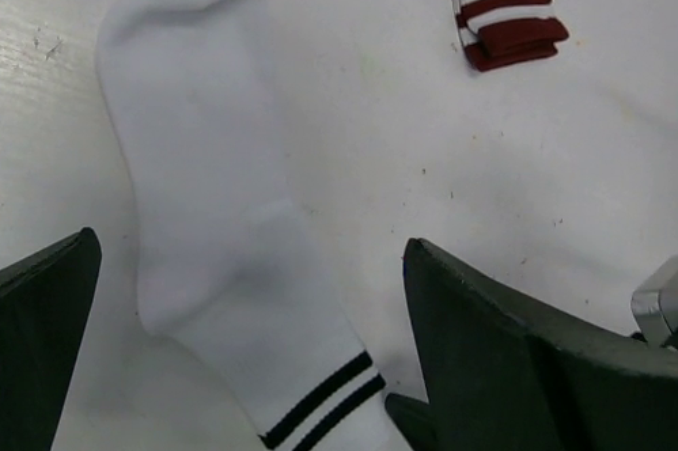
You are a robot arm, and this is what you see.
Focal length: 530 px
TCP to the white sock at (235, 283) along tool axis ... 5cm
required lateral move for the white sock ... left
